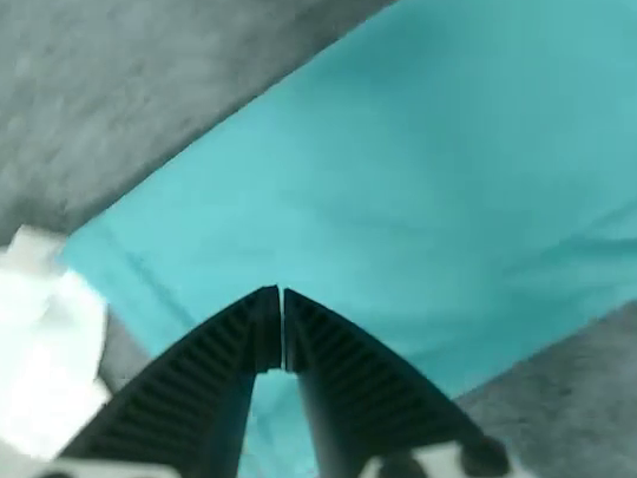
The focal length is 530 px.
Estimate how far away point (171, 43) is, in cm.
21.2
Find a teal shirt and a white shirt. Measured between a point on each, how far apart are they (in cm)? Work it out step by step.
Teal shirt: at (467, 139), depth ≈ 21.0 cm
White shirt: at (8, 339), depth ≈ 20.7 cm
Offset across the image ≈ 19.5 cm
Depth offset = 21.0 - 20.7 = 0.3 cm
Total distance = √(offset across the image² + depth offset²) = √(19.5² + 0.3²) = 19.5 cm
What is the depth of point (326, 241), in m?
0.223
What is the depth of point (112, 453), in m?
0.080
